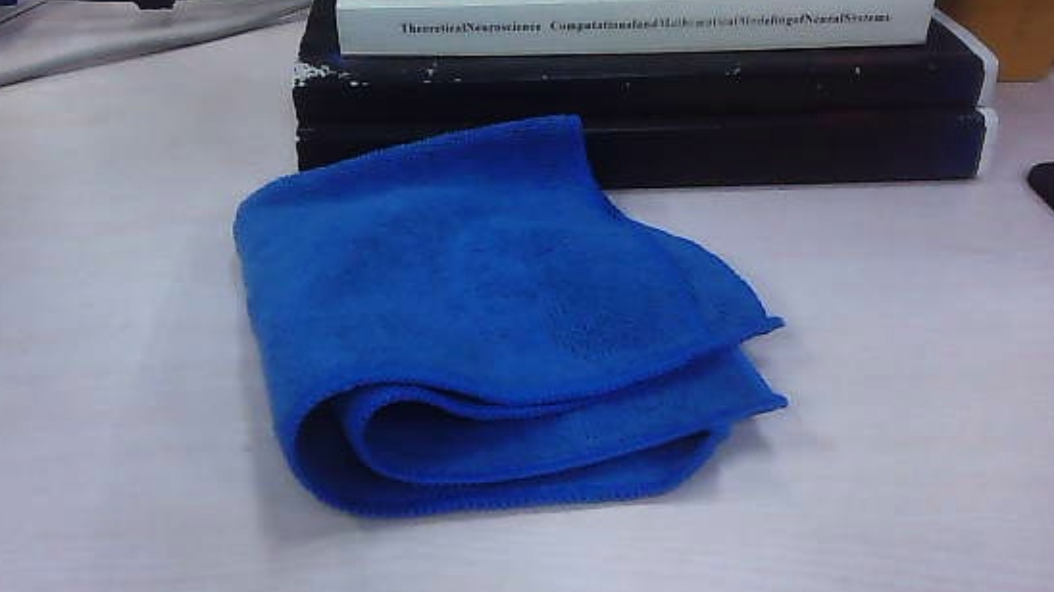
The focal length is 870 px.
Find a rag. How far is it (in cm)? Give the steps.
Location: (495, 312)
Opposite edges: (262, 364), (745, 280)
Size in the image = sqrt((745 - 262)^2 + (364 - 280)^2) = 490 px
True size: about 16.3 cm
Depth = focal length * true size / size in the image = 870 * 16.3 / 490 = 28.9 cm
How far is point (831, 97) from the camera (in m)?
0.377
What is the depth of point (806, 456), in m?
0.266
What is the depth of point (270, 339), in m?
0.272
